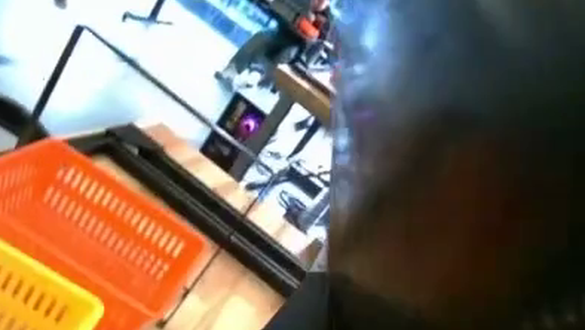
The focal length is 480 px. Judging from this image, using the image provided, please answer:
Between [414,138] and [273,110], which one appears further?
[273,110]

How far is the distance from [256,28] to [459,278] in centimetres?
439.5

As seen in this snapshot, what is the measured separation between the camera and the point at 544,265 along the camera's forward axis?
0.184ft

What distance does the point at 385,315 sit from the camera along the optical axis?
71 mm

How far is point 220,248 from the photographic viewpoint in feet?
1.944

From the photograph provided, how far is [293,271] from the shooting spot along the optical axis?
0.625 m

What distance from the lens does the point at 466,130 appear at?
0.062 metres

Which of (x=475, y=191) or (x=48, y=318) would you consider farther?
(x=48, y=318)

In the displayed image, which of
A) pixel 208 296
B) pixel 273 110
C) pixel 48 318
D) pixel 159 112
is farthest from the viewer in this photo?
pixel 159 112

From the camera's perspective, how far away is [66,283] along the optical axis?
0.266 meters

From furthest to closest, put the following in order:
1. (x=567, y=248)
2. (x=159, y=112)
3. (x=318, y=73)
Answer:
(x=159, y=112) → (x=318, y=73) → (x=567, y=248)

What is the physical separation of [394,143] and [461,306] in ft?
0.082

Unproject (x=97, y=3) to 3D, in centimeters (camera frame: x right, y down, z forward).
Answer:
(-160.7, -131.7, 405.1)

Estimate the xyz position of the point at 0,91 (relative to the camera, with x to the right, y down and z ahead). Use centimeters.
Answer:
(-134.9, -33.8, 223.0)

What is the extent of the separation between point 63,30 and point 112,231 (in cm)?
339.4

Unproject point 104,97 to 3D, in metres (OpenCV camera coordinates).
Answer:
(-1.100, -0.391, 2.841)

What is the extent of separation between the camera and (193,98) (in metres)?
3.512

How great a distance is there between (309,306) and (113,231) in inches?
13.16

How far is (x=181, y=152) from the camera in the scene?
0.746 m

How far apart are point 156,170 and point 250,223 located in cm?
14.5

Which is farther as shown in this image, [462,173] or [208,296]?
[208,296]

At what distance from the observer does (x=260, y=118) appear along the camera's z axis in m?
2.740
